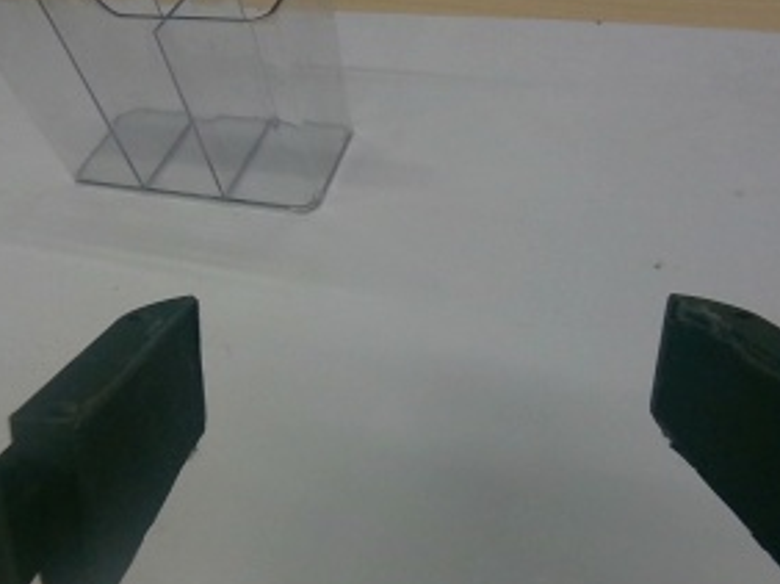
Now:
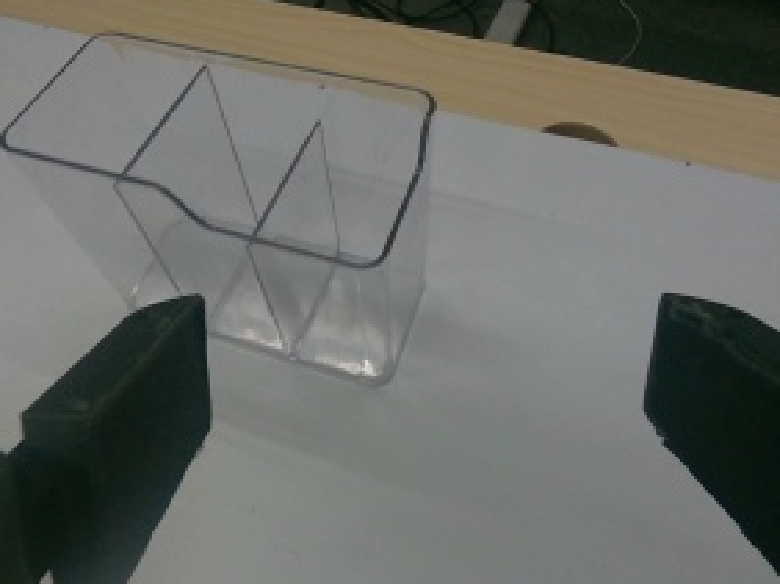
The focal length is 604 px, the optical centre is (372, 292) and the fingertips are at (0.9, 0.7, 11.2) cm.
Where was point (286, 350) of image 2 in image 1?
[221, 194]
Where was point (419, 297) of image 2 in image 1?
[345, 144]
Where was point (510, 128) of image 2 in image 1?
[428, 14]
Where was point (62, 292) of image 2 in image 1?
[15, 176]
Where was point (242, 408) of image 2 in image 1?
[182, 244]
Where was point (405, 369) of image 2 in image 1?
[333, 197]
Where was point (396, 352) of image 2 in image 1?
[324, 185]
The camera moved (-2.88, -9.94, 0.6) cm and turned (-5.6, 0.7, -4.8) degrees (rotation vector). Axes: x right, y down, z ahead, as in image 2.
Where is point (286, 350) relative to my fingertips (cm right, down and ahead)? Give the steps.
Same point in image 1: (221, 194)
Lens distortion: small
With the camera's turn undone = (221, 194) rotated by (5.6, -0.7, 4.8) degrees = (221, 119)
Shift in y = 119 − 350 = -231 px
Pixels from centre = 119 − 292 = -173 px
Depth = (focal length × move down − pixels from centre × move ahead) / shift = (604 × (-9.94) − (-173) × 0.6) / (-231) = (-6003.76 − (-103.8)) / (-231) = -5899.96 / (-231) = 25.5 cm
Right of the camera = (x − centre x) × depth / focal length = (286 − 372) × 25.5 / 604 = -3.6 cm
Down from the camera = (y − centre y) × depth / focal length = (350 − 292) × 25.5 / 604 = 2.4 cm
From the fingertips = (right, down, depth) − fingertips = (-3.6, 2.4, 25.5) − (0.9, 0.7, 11.2) = (-4.5, 1.7, 14.3) cm
Is that point where the fingertips would close? no
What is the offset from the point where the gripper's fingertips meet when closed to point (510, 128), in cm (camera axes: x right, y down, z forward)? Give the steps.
Same point in image 1: (428, 14)
Lens distortion: small
With the camera's turn undone = (428, 14) rotated by (5.6, -0.7, 4.8) degrees = (450, -55)
Shift in y = -55 − 128 = -183 px
Pixels from centre = -55 − 292 = -347 px
Depth = (focal length × move down − pixels from centre × move ahead) / shift = (604 × (-9.94) − (-347) × 0.6) / (-183) = (-6003.76 − (-208.2)) / (-183) = -5795.56 / (-183) = 31.7 cm
Right of the camera = (x − centre x) × depth / focal length = (510 − 372) × 31.7 / 604 = 7.2 cm
Down from the camera = (y − centre y) × depth / focal length = (128 − 292) × 31.7 / 604 = -8.6 cm
From the fingertips = (right, down, depth) − fingertips = (7.2, -8.6, 31.7) − (0.9, 0.7, 11.2) = (6.3, -9.3, 20.5) cm
Is that point where the fingertips would close? no
